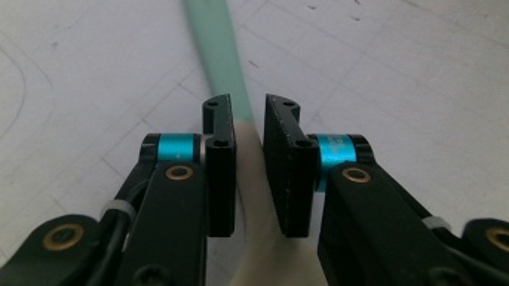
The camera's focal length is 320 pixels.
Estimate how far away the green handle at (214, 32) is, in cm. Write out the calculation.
Actual span ≈ 1.7 cm
Edge pixels: (194, 38), (232, 28)
Apparent span = √((232 - 194)² + (38 - 28)²) = 39 px
Distance = focal length × actual span / apparent span = 320 × 1.7 / 39 = 13.9 cm
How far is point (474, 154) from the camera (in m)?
0.111
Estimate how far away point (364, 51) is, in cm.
13.4
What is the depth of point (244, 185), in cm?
9.4
